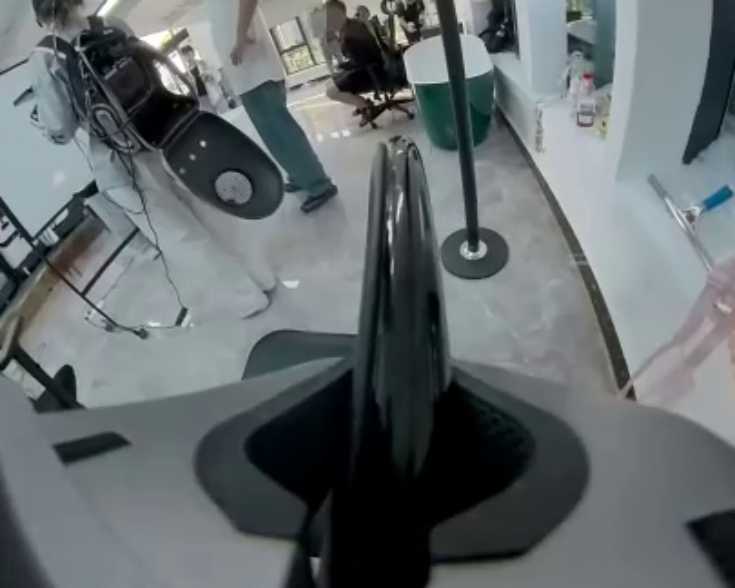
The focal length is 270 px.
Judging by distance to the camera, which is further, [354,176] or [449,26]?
[354,176]

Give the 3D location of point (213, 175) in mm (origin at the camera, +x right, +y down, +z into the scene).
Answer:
(-563, -398, 854)

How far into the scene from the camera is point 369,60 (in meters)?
1.81

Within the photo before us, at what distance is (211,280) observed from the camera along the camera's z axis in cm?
115.7

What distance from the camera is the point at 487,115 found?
4.870 feet

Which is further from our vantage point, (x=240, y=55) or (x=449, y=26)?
(x=240, y=55)

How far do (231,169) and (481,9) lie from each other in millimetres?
2852

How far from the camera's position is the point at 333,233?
1.53 meters

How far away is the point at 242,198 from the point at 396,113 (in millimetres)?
2202

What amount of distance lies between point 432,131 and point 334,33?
4.085 ft

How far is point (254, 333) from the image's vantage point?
1282 millimetres

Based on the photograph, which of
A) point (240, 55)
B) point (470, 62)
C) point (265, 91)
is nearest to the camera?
point (240, 55)

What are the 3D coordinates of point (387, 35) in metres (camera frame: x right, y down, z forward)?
(0.147, -2.327, 1.786)

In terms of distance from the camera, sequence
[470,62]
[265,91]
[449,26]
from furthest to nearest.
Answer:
1. [470,62]
2. [265,91]
3. [449,26]

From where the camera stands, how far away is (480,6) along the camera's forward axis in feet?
5.17

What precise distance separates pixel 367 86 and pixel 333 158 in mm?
809

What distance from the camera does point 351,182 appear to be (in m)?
1.81

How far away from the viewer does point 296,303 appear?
1.30 meters

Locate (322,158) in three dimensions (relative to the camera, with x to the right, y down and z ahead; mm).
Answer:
(-420, -1174, 2202)

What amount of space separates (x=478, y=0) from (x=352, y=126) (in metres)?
1.86

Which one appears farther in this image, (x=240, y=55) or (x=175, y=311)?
(x=175, y=311)

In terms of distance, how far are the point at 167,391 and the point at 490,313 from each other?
1535mm

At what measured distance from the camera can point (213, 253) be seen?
1.10 meters
